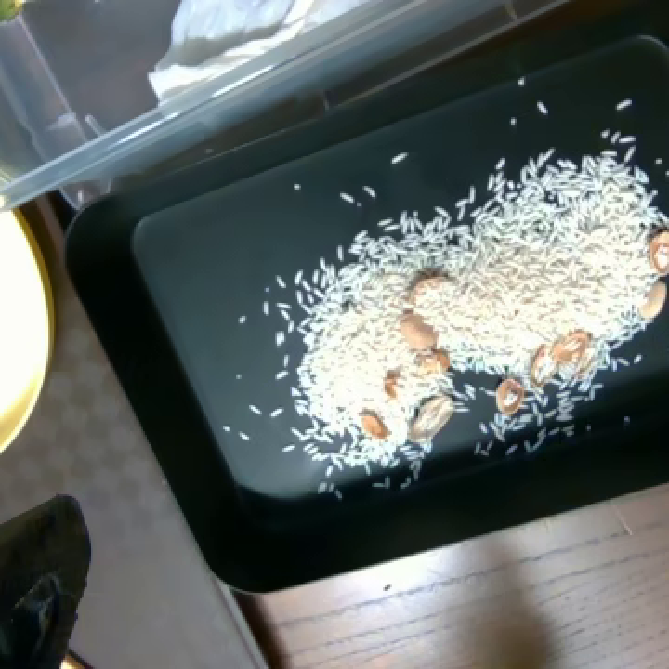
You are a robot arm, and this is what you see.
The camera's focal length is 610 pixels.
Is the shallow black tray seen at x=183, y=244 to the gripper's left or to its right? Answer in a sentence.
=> Relative to the gripper, the shallow black tray seen at x=183, y=244 is on the left.
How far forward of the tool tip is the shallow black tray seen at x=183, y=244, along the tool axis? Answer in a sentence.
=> For the fingertips to be even with the shallow black tray seen at x=183, y=244, the arm must advance 194 mm.
